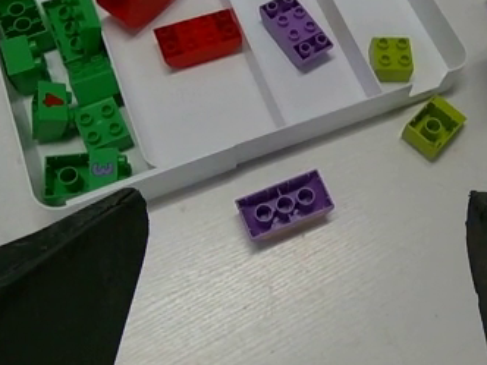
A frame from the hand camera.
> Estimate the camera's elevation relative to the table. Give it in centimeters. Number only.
41.1
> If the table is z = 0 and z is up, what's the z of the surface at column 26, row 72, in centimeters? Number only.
3.2
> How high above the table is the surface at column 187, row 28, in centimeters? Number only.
2.5
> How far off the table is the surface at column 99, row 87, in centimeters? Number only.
3.1
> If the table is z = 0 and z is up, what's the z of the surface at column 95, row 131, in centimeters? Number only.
2.7
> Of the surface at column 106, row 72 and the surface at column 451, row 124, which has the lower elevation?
surface at column 451, row 124
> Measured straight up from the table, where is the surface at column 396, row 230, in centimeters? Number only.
0.0
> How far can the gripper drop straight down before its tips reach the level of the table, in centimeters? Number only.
26.9
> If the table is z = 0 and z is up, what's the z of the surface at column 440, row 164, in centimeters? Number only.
0.0
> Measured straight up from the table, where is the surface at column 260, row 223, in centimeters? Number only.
1.8
